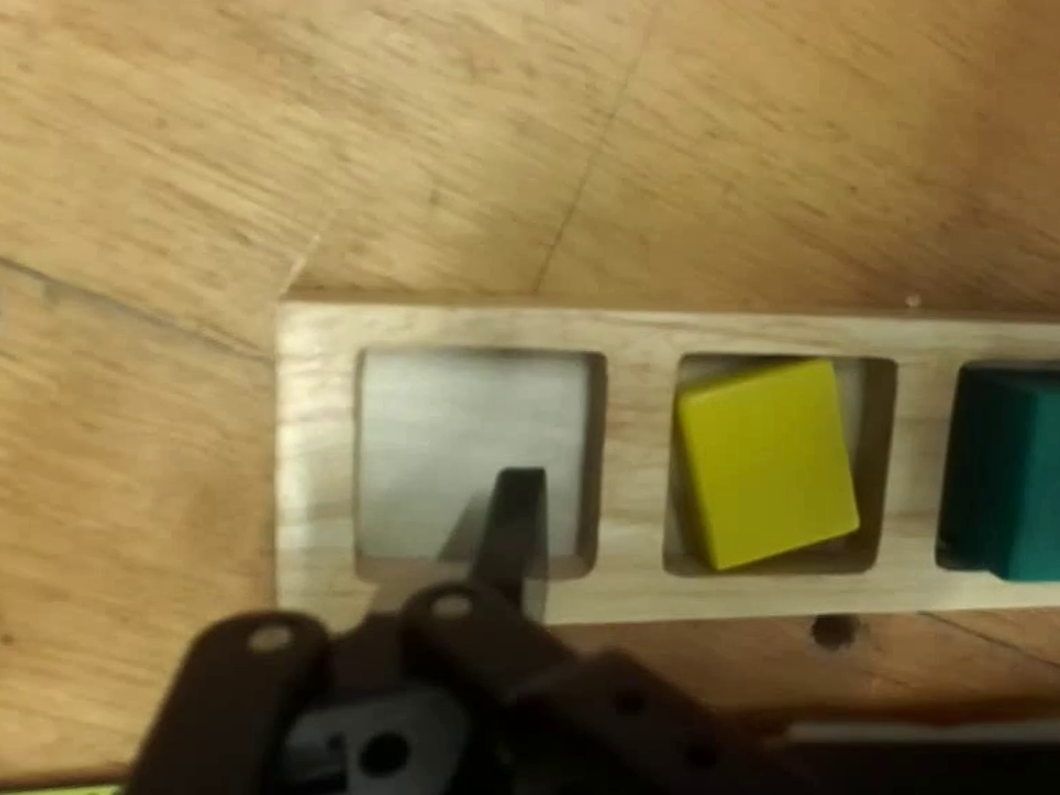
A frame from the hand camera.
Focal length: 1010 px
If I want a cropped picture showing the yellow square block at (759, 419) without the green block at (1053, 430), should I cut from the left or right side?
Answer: right
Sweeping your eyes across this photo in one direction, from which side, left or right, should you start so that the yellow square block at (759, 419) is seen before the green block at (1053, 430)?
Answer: left
